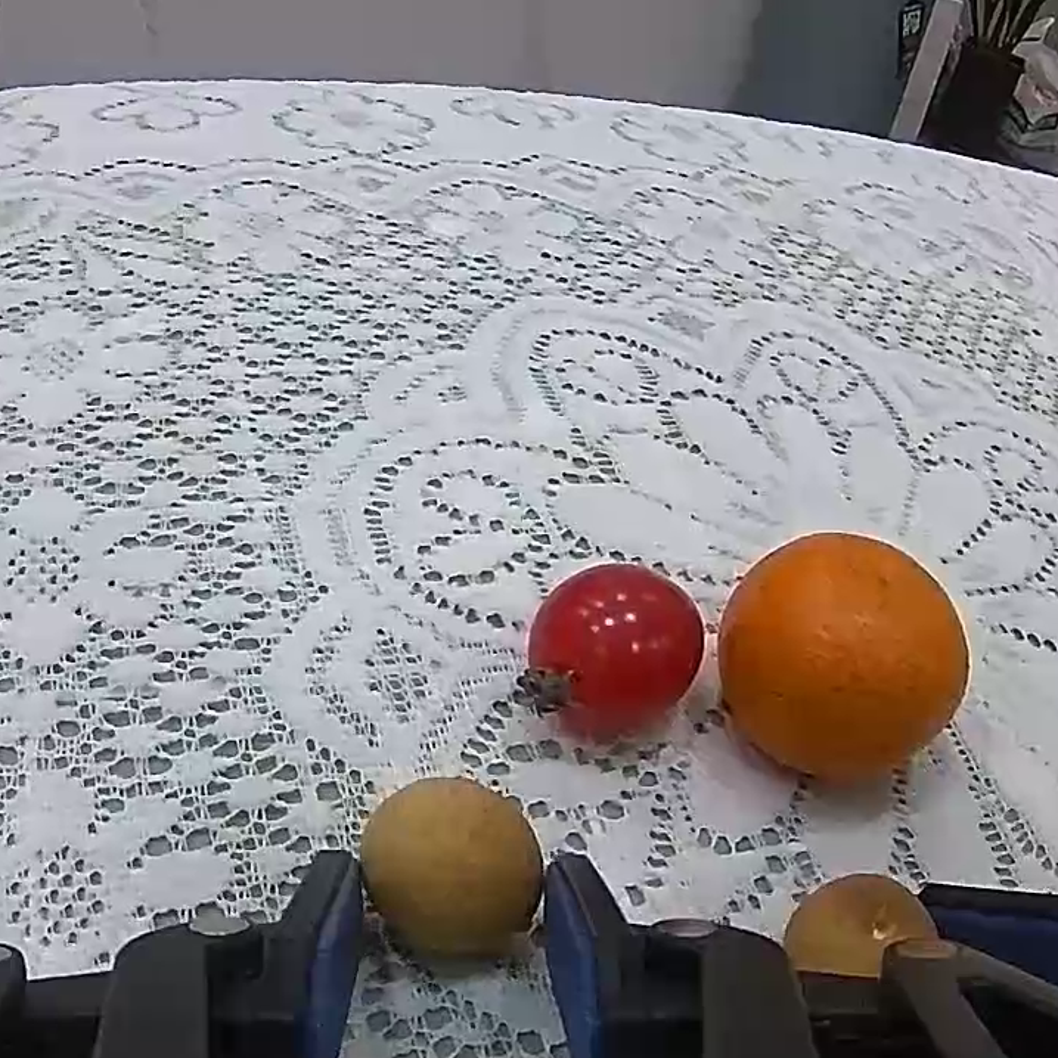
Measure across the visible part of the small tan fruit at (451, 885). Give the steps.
Real span ~ 2.7 cm
Edge pixels: (451, 776), (451, 962)
Span in pixels = 962 - 776 = 186 px
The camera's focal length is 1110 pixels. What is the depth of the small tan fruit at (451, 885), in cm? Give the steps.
Distance = focal length * real span / span in pixels = 1110 * 2.7 / 186 = 16.1 cm
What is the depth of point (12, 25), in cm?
128.8
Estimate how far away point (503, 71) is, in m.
1.535
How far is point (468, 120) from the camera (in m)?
0.404
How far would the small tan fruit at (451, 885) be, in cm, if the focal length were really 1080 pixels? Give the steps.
Distance = focal length * real span / span in pixels = 1080 * 2.7 / 186 = 15.7 cm
